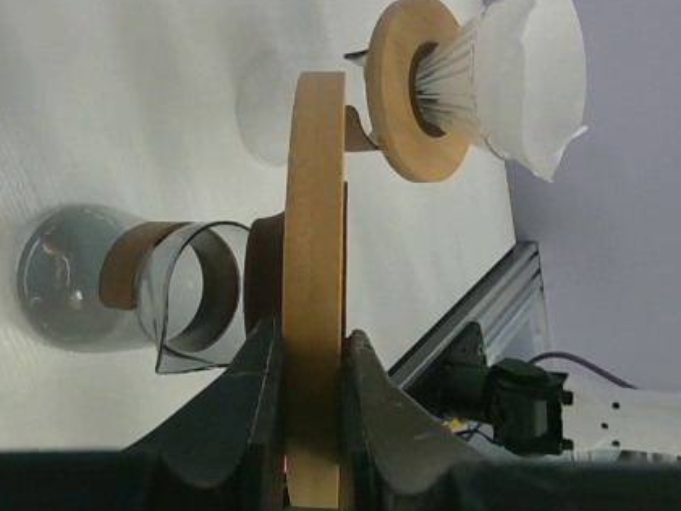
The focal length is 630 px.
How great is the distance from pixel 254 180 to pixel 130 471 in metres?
0.464

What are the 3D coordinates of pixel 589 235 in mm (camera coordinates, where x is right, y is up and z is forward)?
(344, 28, 892)

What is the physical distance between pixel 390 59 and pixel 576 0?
50.7cm

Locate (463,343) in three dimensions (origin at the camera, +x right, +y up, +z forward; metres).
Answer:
(0.144, -0.104, 0.752)

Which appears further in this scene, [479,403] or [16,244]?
[479,403]

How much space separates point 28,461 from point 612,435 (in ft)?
2.103

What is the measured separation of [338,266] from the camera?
0.125m

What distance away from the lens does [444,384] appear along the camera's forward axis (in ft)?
2.321

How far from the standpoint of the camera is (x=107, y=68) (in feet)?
1.268

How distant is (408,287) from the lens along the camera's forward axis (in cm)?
67.3

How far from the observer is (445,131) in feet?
1.364

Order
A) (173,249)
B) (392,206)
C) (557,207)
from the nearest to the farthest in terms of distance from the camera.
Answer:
1. (173,249)
2. (392,206)
3. (557,207)

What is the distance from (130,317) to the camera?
299mm

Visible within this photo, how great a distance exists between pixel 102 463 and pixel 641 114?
0.863 metres

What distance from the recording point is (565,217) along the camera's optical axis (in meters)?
0.900

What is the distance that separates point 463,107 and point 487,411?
403mm

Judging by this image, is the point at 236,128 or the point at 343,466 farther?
the point at 236,128

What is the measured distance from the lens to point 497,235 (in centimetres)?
84.0

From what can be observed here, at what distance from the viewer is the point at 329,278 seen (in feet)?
0.408

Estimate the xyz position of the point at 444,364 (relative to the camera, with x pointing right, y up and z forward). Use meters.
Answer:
(0.116, -0.123, 0.718)

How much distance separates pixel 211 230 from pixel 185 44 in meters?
0.193

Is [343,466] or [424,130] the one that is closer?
[343,466]

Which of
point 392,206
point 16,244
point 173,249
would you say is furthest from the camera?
point 392,206
